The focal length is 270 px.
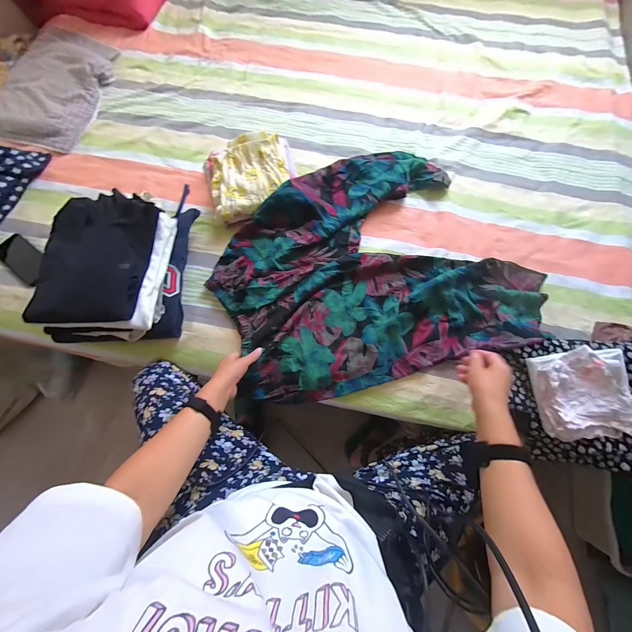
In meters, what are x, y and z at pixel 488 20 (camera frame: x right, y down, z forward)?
(0.618, -1.057, 0.962)

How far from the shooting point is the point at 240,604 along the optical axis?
0.669 feet

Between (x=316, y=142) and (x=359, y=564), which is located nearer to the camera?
(x=359, y=564)

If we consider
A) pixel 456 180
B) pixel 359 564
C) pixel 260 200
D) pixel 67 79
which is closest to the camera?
pixel 359 564

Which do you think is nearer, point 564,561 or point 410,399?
point 564,561

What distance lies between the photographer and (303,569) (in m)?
0.269

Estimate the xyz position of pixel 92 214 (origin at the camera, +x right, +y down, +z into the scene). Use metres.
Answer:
(-0.484, -0.220, 0.583)

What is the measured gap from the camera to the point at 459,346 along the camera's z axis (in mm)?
627

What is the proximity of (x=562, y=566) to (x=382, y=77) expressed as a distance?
1.298 m

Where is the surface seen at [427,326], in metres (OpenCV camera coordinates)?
(0.264, 0.026, 0.639)

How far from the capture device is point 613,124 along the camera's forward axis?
0.798 m

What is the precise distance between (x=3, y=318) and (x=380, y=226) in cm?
112.7

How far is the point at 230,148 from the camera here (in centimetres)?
73.4

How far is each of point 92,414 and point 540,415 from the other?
1.398 metres

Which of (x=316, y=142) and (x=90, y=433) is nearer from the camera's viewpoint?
(x=316, y=142)

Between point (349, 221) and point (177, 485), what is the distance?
26.00 inches

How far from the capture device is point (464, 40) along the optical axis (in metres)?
0.950

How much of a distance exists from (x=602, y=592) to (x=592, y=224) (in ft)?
3.838

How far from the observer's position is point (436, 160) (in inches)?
30.51

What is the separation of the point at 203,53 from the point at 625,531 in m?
2.015

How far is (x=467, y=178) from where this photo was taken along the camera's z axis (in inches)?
30.21

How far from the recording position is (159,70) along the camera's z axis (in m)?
0.904

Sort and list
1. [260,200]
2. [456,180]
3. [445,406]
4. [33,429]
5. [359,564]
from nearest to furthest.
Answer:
[359,564] → [445,406] → [260,200] → [456,180] → [33,429]
